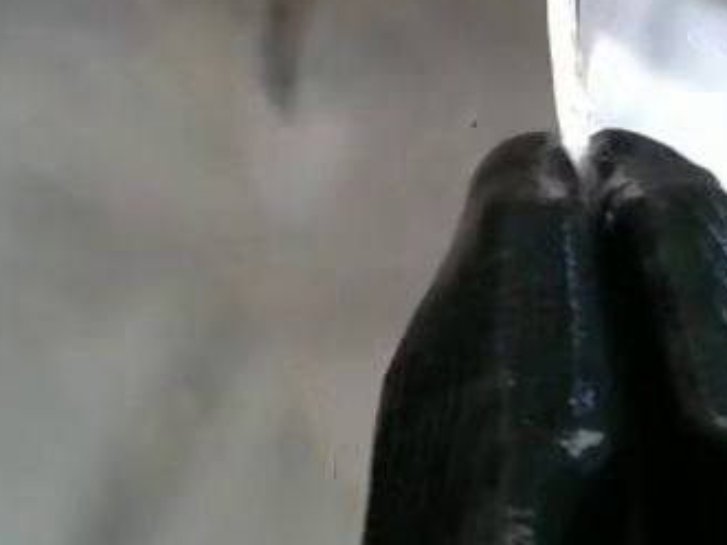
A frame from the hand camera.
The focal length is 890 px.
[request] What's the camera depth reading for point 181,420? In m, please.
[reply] Somewhere near 0.950 m.
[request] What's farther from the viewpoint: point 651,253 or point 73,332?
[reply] Point 73,332 is the farther one.
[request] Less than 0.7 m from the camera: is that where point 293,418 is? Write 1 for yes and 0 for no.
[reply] 0
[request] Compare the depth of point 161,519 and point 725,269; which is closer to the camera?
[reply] It looks like point 725,269 is nearer.
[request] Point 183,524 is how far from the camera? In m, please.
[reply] Estimated at 0.907 m.
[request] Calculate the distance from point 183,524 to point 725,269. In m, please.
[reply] Somewhere around 0.901 m.
